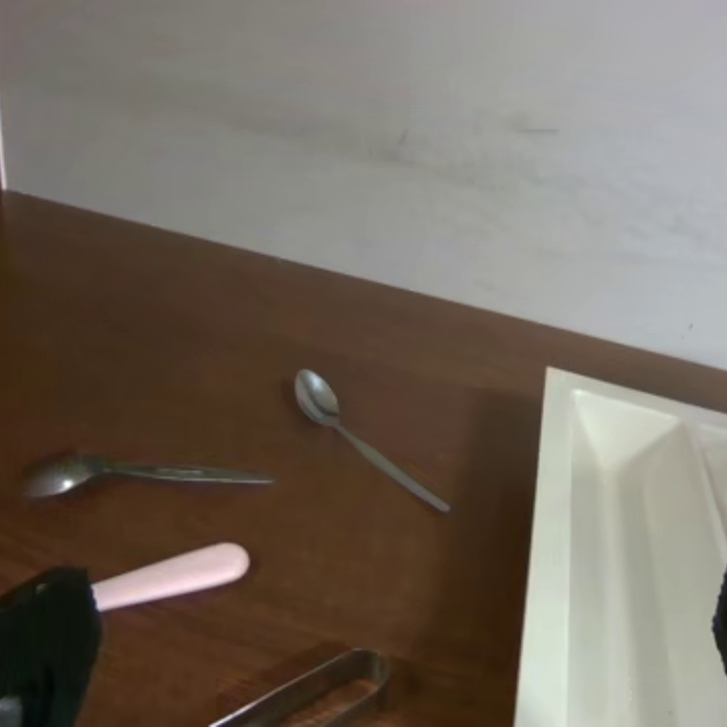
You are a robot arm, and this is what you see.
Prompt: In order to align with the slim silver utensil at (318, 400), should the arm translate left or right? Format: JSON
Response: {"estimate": "left"}

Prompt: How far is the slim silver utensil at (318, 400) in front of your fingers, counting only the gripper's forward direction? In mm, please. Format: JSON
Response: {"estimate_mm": 312}

